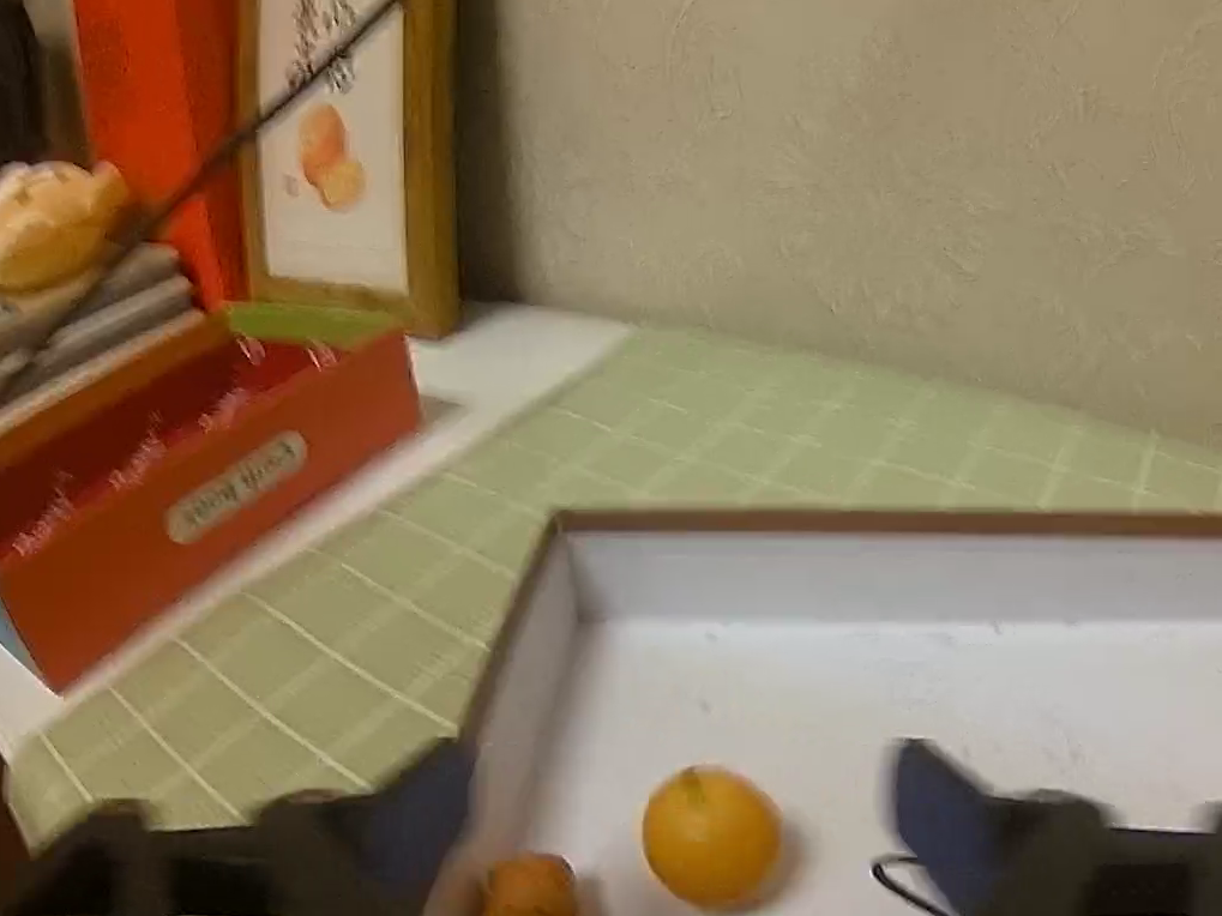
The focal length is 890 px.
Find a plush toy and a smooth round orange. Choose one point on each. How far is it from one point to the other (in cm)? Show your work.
Plush toy: at (36, 229), depth ≈ 58.1 cm
Smooth round orange: at (709, 830), depth ≈ 19.6 cm
Difference across the image ≈ 65.5 cm
Depth difference = 58.1 - 19.6 = 38.5 cm
Distance = sqrt(difference across the image^2 + depth difference^2) = sqrt(65.5^2 + 38.5^2) = 76.0 cm
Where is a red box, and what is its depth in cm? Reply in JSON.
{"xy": [156, 511], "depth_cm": 31.7}
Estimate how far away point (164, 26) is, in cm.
54.9
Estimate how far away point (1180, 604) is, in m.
0.280
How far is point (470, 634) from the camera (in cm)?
30.6
